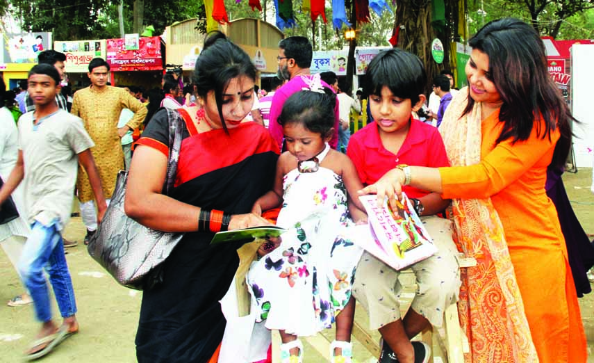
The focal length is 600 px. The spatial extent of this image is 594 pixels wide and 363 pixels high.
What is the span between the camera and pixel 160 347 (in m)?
2.24

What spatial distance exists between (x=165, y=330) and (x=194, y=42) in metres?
21.2

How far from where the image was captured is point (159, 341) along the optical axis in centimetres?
225

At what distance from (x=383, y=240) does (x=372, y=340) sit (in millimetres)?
843

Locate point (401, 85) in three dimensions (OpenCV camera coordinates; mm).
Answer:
(406, -375, 2342)

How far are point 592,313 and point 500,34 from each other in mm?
2597

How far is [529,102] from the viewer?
2246mm

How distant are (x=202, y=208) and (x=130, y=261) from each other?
1.06ft

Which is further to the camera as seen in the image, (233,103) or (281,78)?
(281,78)

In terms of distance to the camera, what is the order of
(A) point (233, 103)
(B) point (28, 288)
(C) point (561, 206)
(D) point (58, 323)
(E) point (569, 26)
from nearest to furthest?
(A) point (233, 103), (C) point (561, 206), (B) point (28, 288), (D) point (58, 323), (E) point (569, 26)

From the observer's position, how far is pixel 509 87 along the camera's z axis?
2.23 m

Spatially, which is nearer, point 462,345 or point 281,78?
point 462,345

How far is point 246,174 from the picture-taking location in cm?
227

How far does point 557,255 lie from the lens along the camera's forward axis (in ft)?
7.83

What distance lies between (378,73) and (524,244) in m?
0.89

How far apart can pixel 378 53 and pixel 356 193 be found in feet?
1.90

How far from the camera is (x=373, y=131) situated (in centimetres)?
254

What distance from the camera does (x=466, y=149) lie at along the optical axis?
241 centimetres

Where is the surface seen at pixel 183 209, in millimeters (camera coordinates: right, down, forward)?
(-401, 100, 2125)

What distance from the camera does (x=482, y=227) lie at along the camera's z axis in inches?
94.0

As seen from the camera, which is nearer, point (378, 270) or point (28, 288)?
point (378, 270)

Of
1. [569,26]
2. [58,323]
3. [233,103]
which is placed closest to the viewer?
[233,103]

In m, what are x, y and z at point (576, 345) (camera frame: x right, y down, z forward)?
(1.14, 0.67, 2.46)
